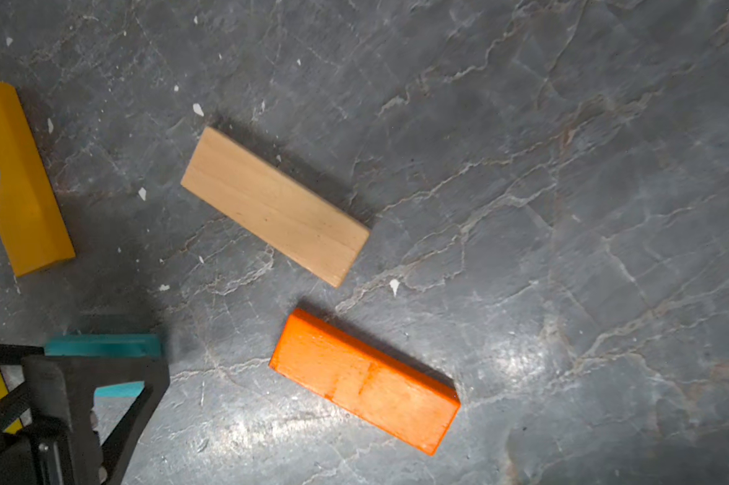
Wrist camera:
- How long is the orange bar at 402,401 physically?
(A) 57 mm
(B) 36 mm
(C) 140 mm
(D) 89 mm
- (D) 89 mm
- Could you tell me the width of the orange bar at 402,401?
(A) 8 mm
(B) 32 mm
(C) 20 mm
(D) 13 mm
- (B) 32 mm
